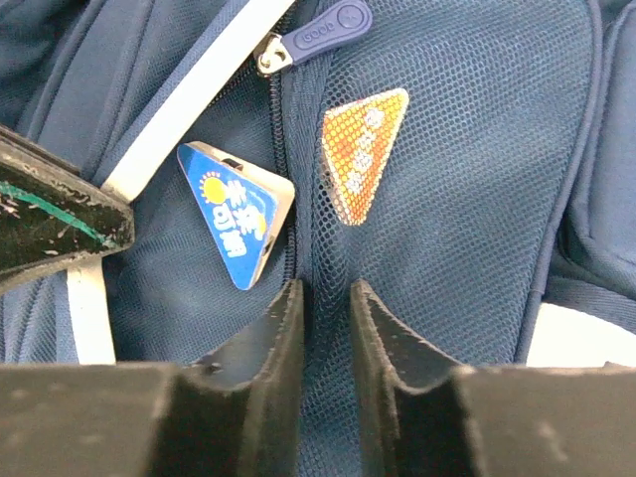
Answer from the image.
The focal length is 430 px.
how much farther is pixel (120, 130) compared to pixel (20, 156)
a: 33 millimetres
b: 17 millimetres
a
